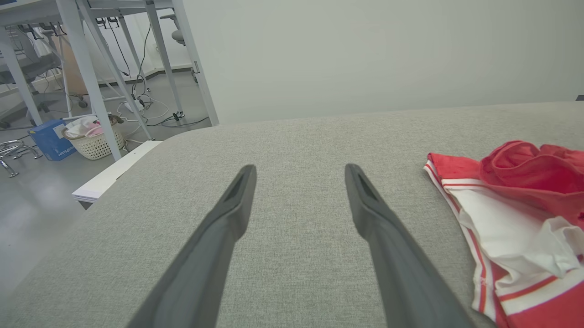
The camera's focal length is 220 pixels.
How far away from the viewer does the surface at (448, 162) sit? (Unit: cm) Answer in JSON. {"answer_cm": 25.8}
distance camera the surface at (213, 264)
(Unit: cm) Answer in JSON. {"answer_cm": 6.4}
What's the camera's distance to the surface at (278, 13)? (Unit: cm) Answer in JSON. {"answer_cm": 57.4}
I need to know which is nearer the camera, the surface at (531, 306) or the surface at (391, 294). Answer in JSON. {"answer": "surface at (391, 294)"}
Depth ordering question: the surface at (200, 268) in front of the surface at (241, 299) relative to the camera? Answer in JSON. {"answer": true}
